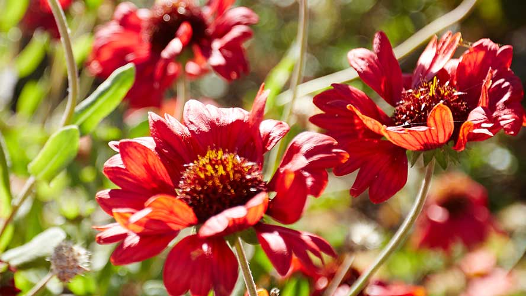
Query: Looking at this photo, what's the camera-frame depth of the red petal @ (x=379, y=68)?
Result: 30.0cm
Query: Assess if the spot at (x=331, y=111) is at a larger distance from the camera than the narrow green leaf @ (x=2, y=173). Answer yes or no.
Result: no
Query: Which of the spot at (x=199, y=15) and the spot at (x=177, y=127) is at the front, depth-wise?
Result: the spot at (x=177, y=127)
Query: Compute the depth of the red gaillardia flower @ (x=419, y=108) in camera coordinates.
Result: 30.3cm
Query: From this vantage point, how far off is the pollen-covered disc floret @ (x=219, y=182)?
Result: 28.6cm
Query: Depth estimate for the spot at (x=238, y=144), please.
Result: 29.6cm
